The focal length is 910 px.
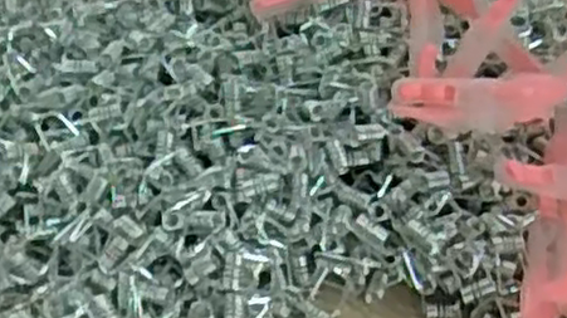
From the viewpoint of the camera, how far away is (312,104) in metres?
0.39

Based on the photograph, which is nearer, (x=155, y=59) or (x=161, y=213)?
(x=161, y=213)

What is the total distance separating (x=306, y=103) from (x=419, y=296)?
0.09 m

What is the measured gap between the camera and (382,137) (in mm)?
381

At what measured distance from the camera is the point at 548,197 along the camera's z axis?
0.37 meters

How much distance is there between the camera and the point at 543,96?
0.38 meters

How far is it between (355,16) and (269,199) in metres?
0.10

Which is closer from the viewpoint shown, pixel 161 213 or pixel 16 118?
pixel 161 213

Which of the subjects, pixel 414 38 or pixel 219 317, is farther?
pixel 414 38

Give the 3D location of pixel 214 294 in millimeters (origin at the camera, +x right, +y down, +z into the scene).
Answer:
(-27, 52, 354)

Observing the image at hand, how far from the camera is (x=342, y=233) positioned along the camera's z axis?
1.192 ft

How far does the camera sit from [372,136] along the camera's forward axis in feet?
1.24

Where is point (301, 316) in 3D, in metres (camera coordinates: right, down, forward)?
(0.007, 0.063, 0.365)

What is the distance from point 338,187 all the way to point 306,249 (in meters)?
0.03

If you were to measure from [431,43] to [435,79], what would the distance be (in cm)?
2.6

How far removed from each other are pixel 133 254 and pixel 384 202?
0.10 meters

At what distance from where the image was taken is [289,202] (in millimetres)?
369

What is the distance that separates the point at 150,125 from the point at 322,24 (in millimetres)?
88

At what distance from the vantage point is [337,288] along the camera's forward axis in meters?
0.37

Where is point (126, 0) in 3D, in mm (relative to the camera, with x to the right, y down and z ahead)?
(-75, -76, 442)

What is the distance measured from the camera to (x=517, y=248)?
14.04 inches
